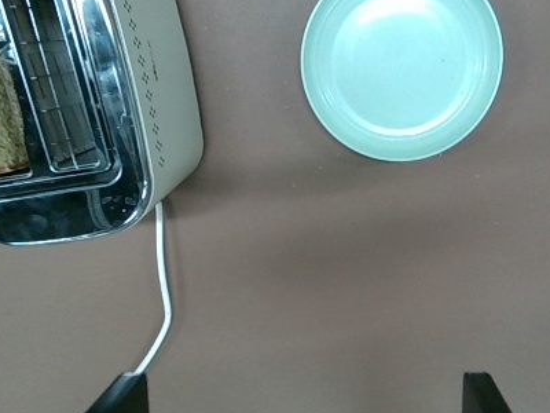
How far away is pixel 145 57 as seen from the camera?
0.420 m

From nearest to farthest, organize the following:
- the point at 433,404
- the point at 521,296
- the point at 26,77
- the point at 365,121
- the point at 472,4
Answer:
the point at 26,77 < the point at 472,4 < the point at 365,121 < the point at 521,296 < the point at 433,404

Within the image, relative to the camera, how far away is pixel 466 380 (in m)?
0.147

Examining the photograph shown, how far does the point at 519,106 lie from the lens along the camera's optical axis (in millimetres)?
526

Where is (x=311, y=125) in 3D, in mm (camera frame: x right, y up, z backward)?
(39, 85, -560)

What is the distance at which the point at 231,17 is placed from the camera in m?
0.536

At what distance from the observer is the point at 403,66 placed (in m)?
0.523

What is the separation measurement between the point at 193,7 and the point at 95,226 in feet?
0.818

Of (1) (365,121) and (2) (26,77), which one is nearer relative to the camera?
(2) (26,77)

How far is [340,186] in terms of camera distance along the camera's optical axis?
0.576 meters

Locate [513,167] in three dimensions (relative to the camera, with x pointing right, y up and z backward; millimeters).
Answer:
(257, 42, -546)

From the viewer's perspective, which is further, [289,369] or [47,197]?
[289,369]

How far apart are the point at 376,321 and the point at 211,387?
219 mm

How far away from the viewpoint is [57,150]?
16.17 inches

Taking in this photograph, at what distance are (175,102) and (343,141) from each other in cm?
16.9

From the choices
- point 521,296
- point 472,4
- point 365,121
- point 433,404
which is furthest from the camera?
point 433,404

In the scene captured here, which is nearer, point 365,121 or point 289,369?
point 365,121

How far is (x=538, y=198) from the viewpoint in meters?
0.553

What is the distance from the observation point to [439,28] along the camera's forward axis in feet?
1.662

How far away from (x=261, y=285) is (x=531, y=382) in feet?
1.138

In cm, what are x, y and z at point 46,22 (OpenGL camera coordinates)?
(-16.8, 13.7, -41.0)

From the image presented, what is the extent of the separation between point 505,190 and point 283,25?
0.294 metres

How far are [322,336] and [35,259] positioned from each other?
34.1 centimetres
